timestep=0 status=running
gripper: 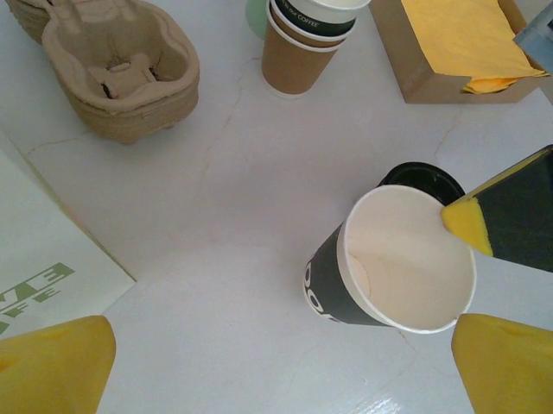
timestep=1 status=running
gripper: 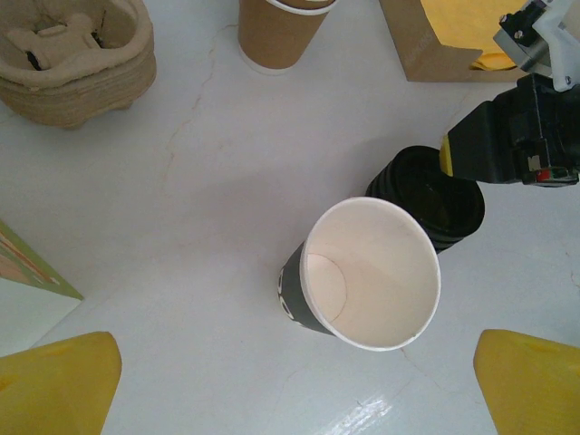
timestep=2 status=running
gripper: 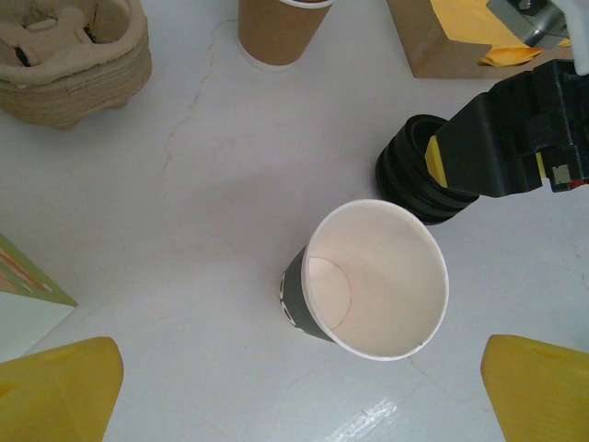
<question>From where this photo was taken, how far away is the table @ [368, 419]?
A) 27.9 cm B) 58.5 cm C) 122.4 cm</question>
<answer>A) 27.9 cm</answer>
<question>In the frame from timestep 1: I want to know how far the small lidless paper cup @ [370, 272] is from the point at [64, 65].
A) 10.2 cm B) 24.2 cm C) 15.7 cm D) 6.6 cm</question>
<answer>B) 24.2 cm</answer>
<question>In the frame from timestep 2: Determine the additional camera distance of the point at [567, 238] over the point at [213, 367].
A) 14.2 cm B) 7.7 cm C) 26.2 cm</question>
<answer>A) 14.2 cm</answer>
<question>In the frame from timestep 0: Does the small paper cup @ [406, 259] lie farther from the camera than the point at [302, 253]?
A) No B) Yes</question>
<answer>A) No</answer>
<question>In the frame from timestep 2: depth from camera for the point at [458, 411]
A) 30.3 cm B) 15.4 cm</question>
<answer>A) 30.3 cm</answer>
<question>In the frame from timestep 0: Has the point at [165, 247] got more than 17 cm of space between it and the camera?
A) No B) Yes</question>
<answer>B) Yes</answer>
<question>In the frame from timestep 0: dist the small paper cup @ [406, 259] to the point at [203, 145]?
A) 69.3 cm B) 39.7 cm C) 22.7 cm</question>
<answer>C) 22.7 cm</answer>
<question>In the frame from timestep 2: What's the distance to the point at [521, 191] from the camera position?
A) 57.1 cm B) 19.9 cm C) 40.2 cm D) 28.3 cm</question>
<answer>B) 19.9 cm</answer>
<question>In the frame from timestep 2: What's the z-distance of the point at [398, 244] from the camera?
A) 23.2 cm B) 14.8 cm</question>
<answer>A) 23.2 cm</answer>
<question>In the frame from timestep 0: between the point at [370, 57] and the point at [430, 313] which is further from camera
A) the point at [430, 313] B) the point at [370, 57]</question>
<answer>B) the point at [370, 57]</answer>
